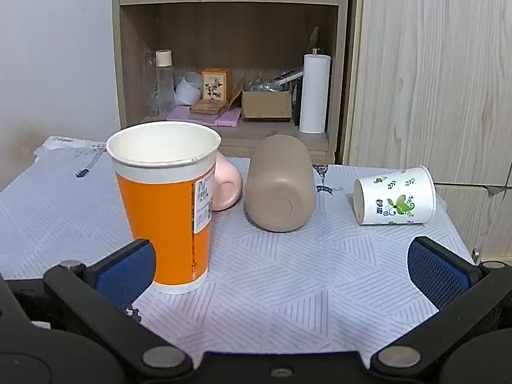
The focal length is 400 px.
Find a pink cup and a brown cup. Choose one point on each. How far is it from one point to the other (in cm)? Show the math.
Pink cup: at (227, 183), depth ~ 43.1 cm
Brown cup: at (279, 191), depth ~ 39.2 cm
Offset in the image plane ~ 5.7 cm
Depth offset = 43.1 - 39.2 = 3.9 cm
Distance = sqrt(offset in the image plane**2 + depth offset**2) = sqrt(5.7**2 + 3.9**2) = 6.9 cm
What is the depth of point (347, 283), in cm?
34.7
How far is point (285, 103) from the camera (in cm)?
93.0
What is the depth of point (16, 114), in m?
1.222
